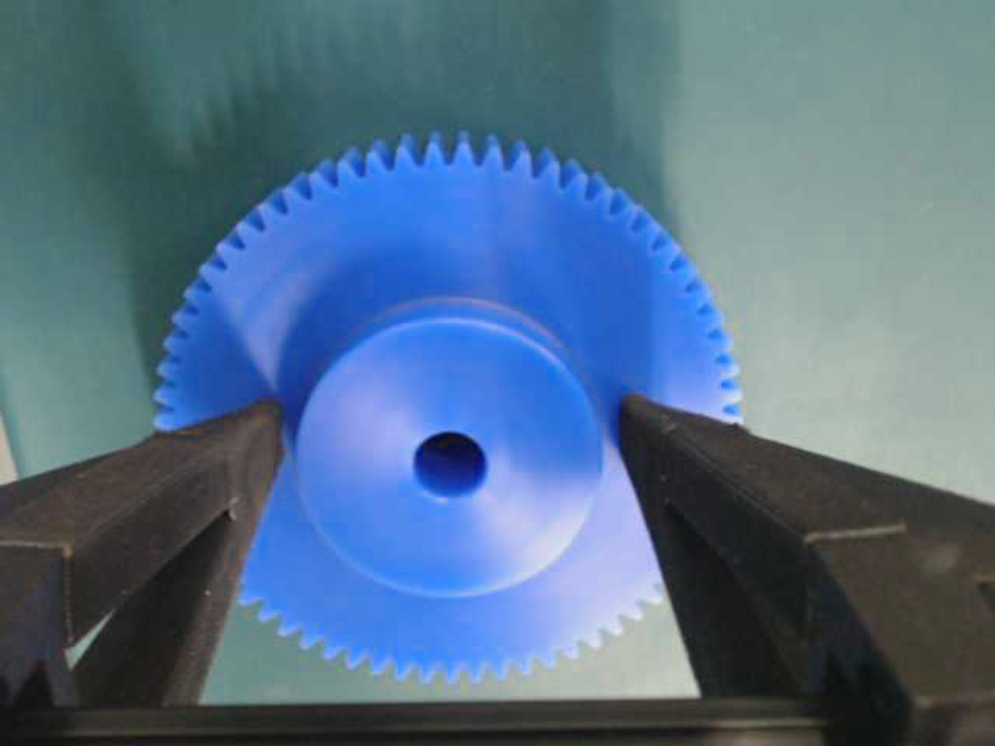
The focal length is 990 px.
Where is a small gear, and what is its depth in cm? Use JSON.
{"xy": [451, 420], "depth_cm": 16.2}
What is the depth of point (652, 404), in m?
0.15
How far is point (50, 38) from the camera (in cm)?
16.7
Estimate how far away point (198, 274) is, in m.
0.18
